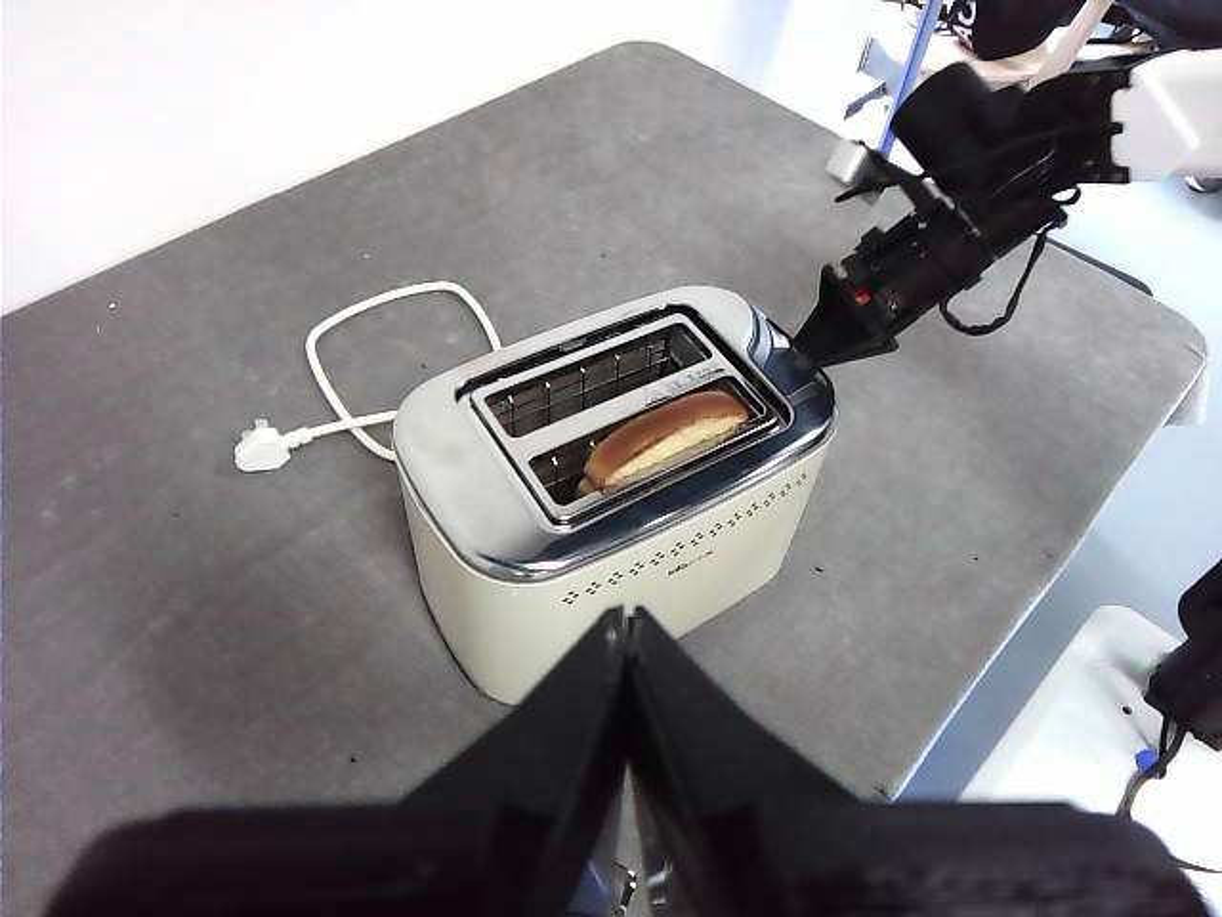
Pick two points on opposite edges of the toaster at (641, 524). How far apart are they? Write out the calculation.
Actual span: about 21.3 cm
Endpoints: (561, 327), (685, 632)
Apparent span = sqrt((685 - 561)^2 + (632 - 327)^2) = 329 px
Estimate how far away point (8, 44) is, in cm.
63.1
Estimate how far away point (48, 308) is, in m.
0.748
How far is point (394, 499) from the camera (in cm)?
65.7
